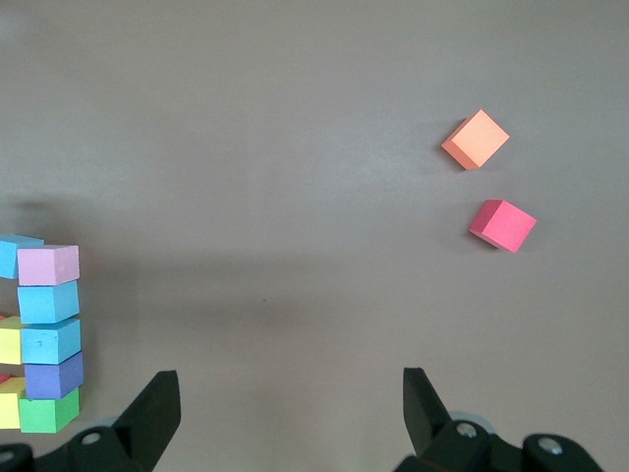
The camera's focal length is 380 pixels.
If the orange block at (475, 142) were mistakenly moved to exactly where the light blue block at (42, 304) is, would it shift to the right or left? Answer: left
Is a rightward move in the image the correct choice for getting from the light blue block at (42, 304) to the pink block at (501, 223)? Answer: yes
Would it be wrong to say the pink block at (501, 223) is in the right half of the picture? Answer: no
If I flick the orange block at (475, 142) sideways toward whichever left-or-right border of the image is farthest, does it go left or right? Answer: left
